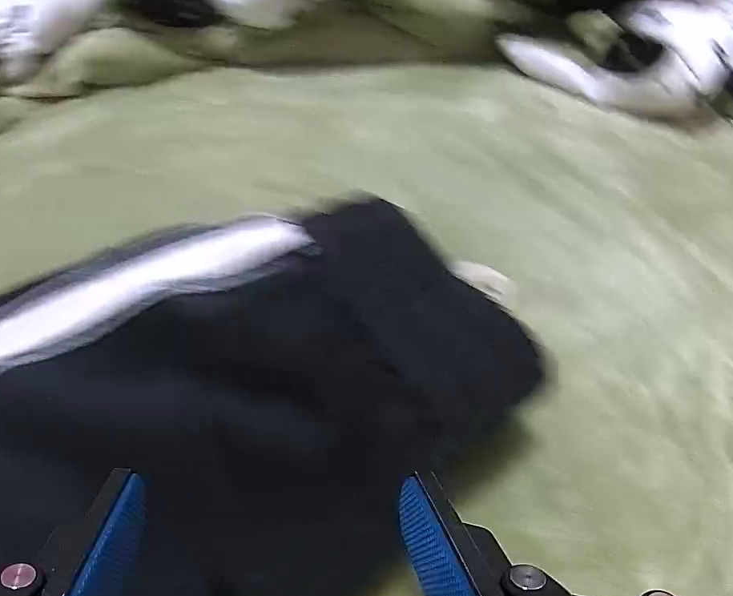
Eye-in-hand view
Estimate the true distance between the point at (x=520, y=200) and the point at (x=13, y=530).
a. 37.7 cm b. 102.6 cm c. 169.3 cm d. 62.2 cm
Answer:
a
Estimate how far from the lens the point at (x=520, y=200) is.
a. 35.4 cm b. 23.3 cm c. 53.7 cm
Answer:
a
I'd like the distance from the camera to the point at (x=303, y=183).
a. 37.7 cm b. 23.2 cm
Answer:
a
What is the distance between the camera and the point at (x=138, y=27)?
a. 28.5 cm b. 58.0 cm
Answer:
b
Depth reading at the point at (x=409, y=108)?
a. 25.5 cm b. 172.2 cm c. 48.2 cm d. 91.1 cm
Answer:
c
